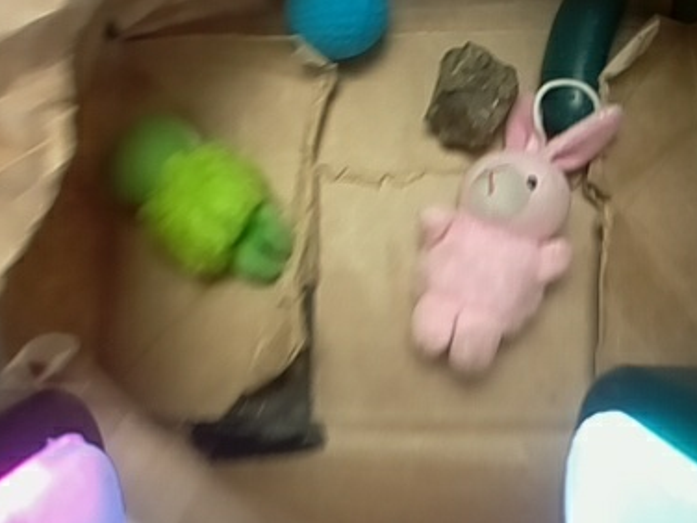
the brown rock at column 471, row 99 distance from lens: 22.2 cm
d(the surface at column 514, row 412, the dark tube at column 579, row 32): 14.4 cm
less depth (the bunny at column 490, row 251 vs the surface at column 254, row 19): the bunny at column 490, row 251
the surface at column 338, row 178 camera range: 24.2 cm
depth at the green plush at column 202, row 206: 21.2 cm
